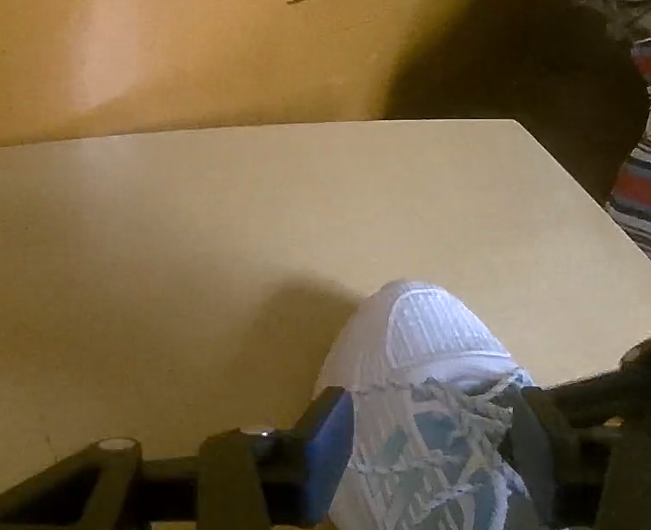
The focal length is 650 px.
Input: Between the point at 190,245 and the point at 43,489, which is at greater depth?
Output: The point at 190,245
Input: I'd like to know the distance between the point at 379,215 and the point at 216,58. No need to be exact. Say it as you would aloud.
Output: Twenty-two centimetres
Input: From where this photo was taken, how far away is the point at 375,159? No need to be exact. Say it as you would aloud.
Output: Fifty-three centimetres
Input: So how far away from us is the point at 216,58 in this picture? No need to be exact. Say it as you would aloud.
Output: Fifty-six centimetres
Input: Hey, which is nearer the camera, the point at 548,426 or the point at 133,417?
Output: The point at 548,426
Input: Camera distance of the point at 379,215? No need to be exact. Say it as you would aloud.
Output: Forty-eight centimetres
Input: In three-dimensional space, how far apart are the point at 43,489 and the point at 190,245? No need to be exact. Say it as you would aloud.
Output: Thirty-four centimetres
